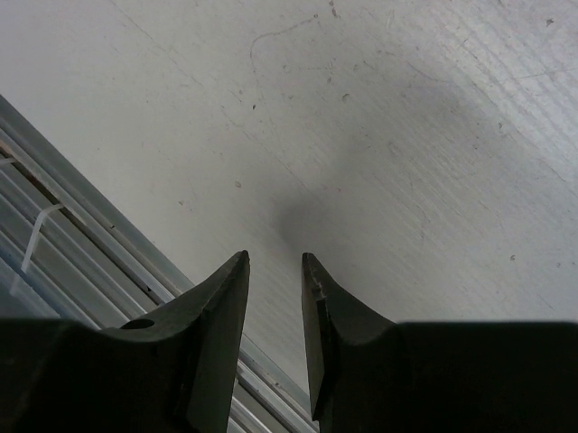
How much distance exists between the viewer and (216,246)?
0.191 metres

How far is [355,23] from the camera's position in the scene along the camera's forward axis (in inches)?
5.34

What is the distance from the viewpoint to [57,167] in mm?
234

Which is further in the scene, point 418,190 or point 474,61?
point 418,190

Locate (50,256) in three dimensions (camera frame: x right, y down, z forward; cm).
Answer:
(-17.0, 2.5, 24.9)

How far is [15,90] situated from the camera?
204 millimetres

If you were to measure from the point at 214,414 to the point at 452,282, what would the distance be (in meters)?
0.115

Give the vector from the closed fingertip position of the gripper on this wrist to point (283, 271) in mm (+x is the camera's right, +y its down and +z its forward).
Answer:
(3, 9, 33)

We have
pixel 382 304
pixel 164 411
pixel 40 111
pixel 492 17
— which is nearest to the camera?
pixel 164 411

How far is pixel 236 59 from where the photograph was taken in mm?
156

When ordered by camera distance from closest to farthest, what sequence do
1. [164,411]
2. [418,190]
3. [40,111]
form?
[164,411], [418,190], [40,111]

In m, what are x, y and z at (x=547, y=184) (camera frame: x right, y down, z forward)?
(0.097, -0.014, 0.131)

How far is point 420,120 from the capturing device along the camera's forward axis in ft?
0.456

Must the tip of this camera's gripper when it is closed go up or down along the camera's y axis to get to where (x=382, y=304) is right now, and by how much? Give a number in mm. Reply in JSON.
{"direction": "down", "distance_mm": 23}

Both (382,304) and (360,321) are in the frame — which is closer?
(360,321)

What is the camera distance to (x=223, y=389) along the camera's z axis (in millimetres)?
100

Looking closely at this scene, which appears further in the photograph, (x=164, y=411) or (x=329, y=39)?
(x=329, y=39)

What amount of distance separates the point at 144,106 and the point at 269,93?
0.227 feet

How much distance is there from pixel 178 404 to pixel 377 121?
4.84 inches

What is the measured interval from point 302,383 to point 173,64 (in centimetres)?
18.3

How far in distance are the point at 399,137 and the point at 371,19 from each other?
46mm

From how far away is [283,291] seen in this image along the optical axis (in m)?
0.186

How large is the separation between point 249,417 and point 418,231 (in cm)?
17.2

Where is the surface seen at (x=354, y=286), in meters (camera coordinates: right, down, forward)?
(0.032, 0.031, 0.171)

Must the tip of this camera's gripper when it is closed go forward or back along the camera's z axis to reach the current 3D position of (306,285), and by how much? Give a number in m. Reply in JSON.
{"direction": "back", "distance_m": 0.021}

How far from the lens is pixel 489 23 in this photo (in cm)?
12.2

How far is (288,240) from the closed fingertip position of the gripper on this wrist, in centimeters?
2.8
